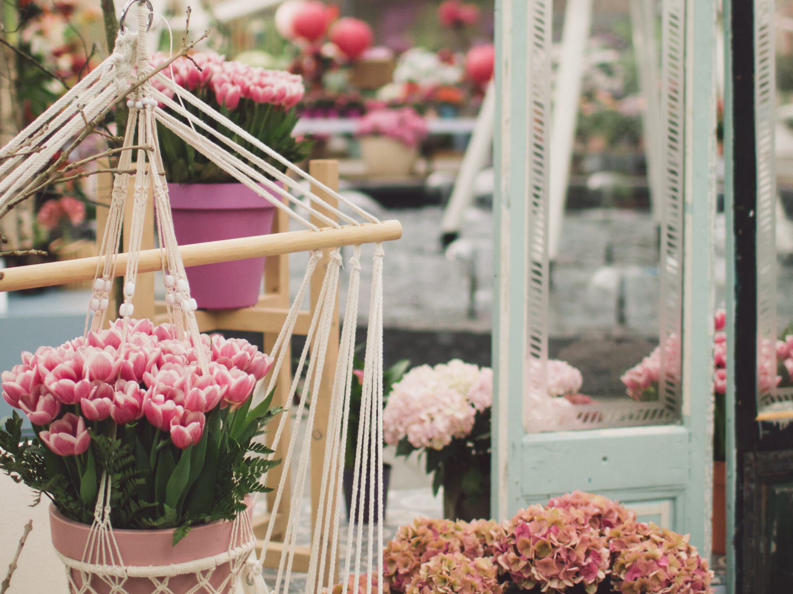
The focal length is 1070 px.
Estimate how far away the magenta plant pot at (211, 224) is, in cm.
200.8
